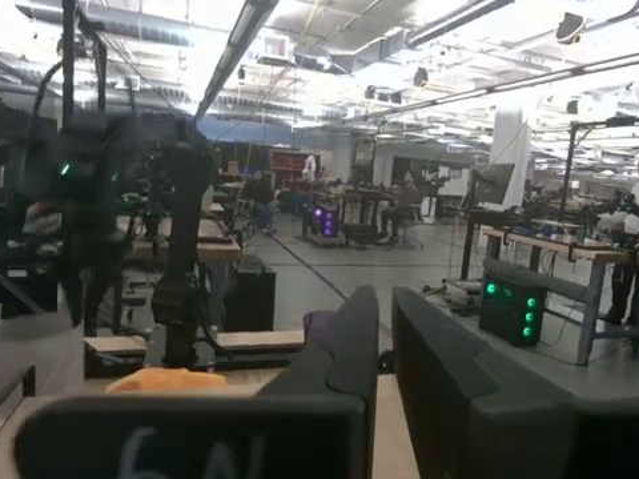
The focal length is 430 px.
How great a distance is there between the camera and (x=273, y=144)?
17.690 ft

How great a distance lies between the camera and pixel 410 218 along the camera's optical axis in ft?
18.11

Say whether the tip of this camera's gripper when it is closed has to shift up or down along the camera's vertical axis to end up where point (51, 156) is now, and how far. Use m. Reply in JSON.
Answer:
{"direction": "up", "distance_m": 0.111}

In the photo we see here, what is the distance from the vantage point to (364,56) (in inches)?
200.81

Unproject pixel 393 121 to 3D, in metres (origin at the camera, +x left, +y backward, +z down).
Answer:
(-0.955, -5.476, -1.513)

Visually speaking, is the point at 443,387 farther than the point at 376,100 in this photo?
No

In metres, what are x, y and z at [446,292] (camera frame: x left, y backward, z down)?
(-1.303, -4.345, 0.536)

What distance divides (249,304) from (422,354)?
2.70 metres

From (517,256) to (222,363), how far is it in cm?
383.6

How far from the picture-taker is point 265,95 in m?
5.30

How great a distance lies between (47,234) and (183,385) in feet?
0.95

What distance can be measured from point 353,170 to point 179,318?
492.1 cm

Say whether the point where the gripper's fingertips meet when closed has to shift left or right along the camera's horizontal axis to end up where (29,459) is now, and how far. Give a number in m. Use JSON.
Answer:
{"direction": "left", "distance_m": 0.037}

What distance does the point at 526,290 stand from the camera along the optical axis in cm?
349.3

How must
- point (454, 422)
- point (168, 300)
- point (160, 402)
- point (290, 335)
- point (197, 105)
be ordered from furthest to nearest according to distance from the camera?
point (197, 105), point (290, 335), point (168, 300), point (454, 422), point (160, 402)

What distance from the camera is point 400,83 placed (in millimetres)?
5314

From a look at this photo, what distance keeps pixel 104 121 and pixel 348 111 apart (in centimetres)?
514.8

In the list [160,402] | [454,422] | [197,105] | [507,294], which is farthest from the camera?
[197,105]

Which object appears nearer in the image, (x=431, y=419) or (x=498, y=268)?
(x=431, y=419)

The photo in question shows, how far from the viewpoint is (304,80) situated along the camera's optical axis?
531.0 cm

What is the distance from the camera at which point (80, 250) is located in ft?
1.68

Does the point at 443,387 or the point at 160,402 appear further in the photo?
the point at 443,387

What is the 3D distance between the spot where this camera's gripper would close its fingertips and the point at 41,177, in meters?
0.50

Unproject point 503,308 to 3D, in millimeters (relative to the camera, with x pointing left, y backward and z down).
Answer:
(-1601, -3661, 593)

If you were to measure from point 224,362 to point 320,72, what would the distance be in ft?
16.51

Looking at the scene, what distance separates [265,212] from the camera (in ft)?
17.82

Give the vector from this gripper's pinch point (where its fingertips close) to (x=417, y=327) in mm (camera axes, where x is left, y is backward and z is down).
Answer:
(-4, 30, -2)
